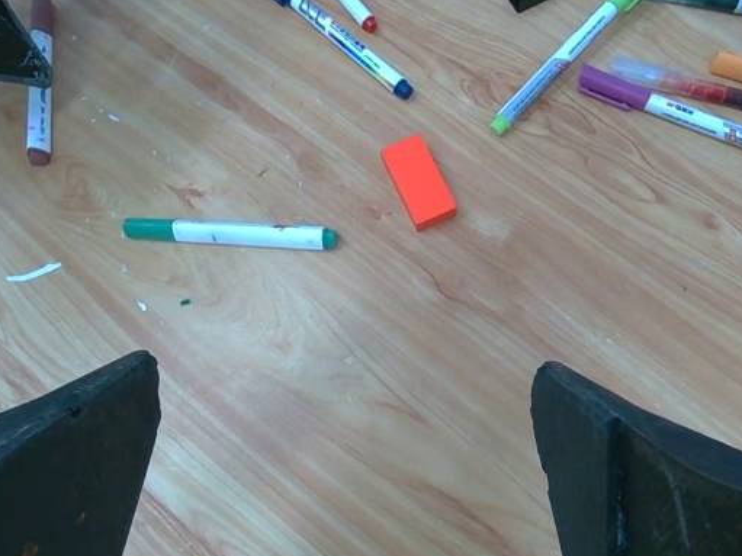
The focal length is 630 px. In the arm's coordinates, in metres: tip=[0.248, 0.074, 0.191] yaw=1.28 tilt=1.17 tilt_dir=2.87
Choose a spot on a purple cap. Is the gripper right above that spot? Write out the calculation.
Purple cap: at (603, 84)
Going straight down, the gripper lands at: (377, 431)
Error right in the image ≈ 0.130 m
Error up in the image ≈ 0.189 m
Image right, in the arm's axes = (cos(yaw), sin(yaw)) = (cos(1.28), sin(1.28)) = (0.287, 0.958)
Image up, in the arm's axes = (-sin(yaw), cos(yaw)) = (-0.958, 0.287)
Move = error right × image right + error up × image up = 0.130 × (0.287, 0.958) + 0.189 × (-0.958, 0.287) = (-0.144, 0.179) m
New position = tip + move = (0.248, 0.074) + (-0.144, 0.179) = (0.104, 0.253) m
Distance to move = √((-0.144)² + 0.179²) = 0.230 m
Lined up (within 0.02 m)? 0.230 ≥ 0.02, so no
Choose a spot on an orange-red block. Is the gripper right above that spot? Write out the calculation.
Orange-red block: at (411, 164)
Going straight down, the gripper lands at: (377, 431)
Error right in the image ≈ 0.021 m
Error up in the image ≈ 0.143 m
Image right, in the arm's axes = (cos(yaw), sin(yaw)) = (cos(1.28), sin(1.28)) = (0.287, 0.958)
Image up, in the arm's axes = (-sin(yaw), cos(yaw)) = (-0.958, 0.287)
Move = error right × image right + error up × image up = 0.021 × (0.287, 0.958) + 0.143 × (-0.958, 0.287) = (-0.131, 0.061) m
New position = tip + move = (0.248, 0.074) + (-0.131, 0.061) = (0.117, 0.135) m
Distance to move = √((-0.131)² + 0.061²) = 0.145 m
Lined up (within 0.02 m)? 0.145 ≥ 0.02, so no
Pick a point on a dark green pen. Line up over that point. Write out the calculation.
Dark green pen: at (726, 2)
Going straight down, the gripper lands at: (377, 431)
Error right in the image ≈ 0.208 m
Error up in the image ≈ 0.243 m
Image right, in the arm's axes = (cos(yaw), sin(yaw)) = (cos(1.28), sin(1.28)) = (0.287, 0.958)
Image up, in the arm's axes = (-sin(yaw), cos(yaw)) = (-0.958, 0.287)
Move = error right × image right + error up × image up = 0.208 × (0.287, 0.958) + 0.243 × (-0.958, 0.287) = (-0.173, 0.269) m
New position = tip + move = (0.248, 0.074) + (-0.173, 0.269) = (0.075, 0.343) m
Distance to move = √((-0.173)² + 0.269²) = 0.320 m
Already lined up (within 0.02 m)? 0.320 ≥ 0.02, so no
